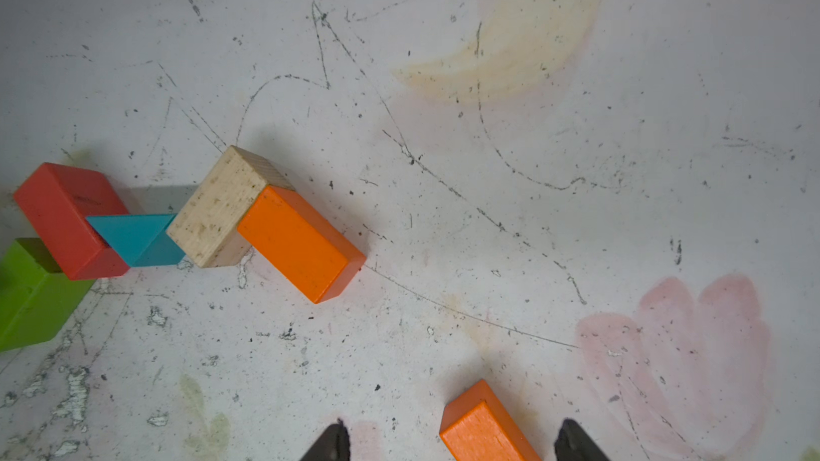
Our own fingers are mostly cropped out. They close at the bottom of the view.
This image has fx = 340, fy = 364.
<question>Which way is the orange block at pixel (280,226), left or right of the gripper jaws?</question>
<answer>left</answer>
<question>Report the plain-wood block at pixel (203,232)'s offset above or below the gripper's aim line in the gripper's own frame. [centimeters] Leave out the unit. Positive means down.</question>
<answer>-1.4</answer>
<question>Work out how far the orange block at pixel (280,226) is from the camera's viewpoint. [centimeters] Leave out the unit.</question>
<answer>18.1</answer>
<question>For the red block at pixel (63,195), what's the left/right correction for the gripper? [centimeters] Leave out the unit. Count right as positive.</question>
<answer>-22.1</answer>
<question>What left-right shift would put the TCP in line with the plain-wood block at pixel (203,232)? [centimeters] Leave out the unit. Count right as positive.</question>
<answer>-13.5</answer>
<question>Need depth of the red block at pixel (63,195) from the camera. [centimeters] Leave out the unit.</question>
<answer>19.2</answer>
